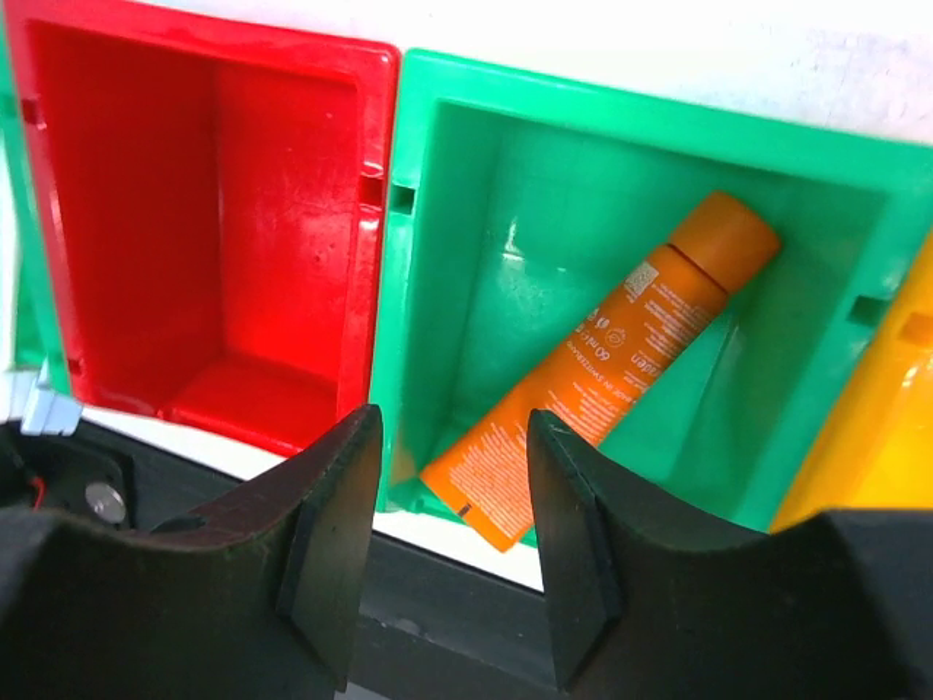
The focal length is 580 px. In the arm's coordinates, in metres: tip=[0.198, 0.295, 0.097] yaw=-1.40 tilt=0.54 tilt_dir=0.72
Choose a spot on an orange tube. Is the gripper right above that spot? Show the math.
Orange tube: at (591, 379)
Going straight down, the gripper lands at: (526, 304)
Error right in the picture ≈ 0.031 m
Error up in the picture ≈ -0.011 m
Picture right, in the arm's axes = (cos(yaw), sin(yaw)) = (cos(-1.40), sin(-1.40)) = (0.170, -0.985)
Picture up, in the arm's axes = (-sin(yaw), cos(yaw)) = (0.985, 0.170)
Move = error right × picture right + error up × picture up = 0.031 × (0.170, -0.985) + (-0.011) × (0.985, 0.170) = (-0.006, -0.032) m
Goal = tip + move = (0.198, 0.295) + (-0.006, -0.032) = (0.192, 0.263) m
Length of the move = √((-0.006)² + (-0.032)²) = 0.033 m
Lined up (within 0.02 m)? 0.033 ≥ 0.02, so no
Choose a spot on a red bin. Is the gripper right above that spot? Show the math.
Red bin: at (209, 152)
Going straight down, the gripper lands at: (526, 304)
Error right in the picture ≈ -0.134 m
Error up in the picture ≈ 0.056 m
Picture right, in the arm's axes = (cos(yaw), sin(yaw)) = (cos(-1.40), sin(-1.40)) = (0.170, -0.985)
Picture up, in the arm's axes = (-sin(yaw), cos(yaw)) = (0.985, 0.170)
Move = error right × picture right + error up × picture up = -0.134 × (0.170, -0.985) + 0.056 × (0.985, 0.170) = (0.032, 0.142) m
Goal = tip + move = (0.198, 0.295) + (0.032, 0.142) = (0.230, 0.437) m
Length of the move = √(0.032² + 0.142²) = 0.146 m
Lined up (within 0.02 m)? 0.146 ≥ 0.02, so no
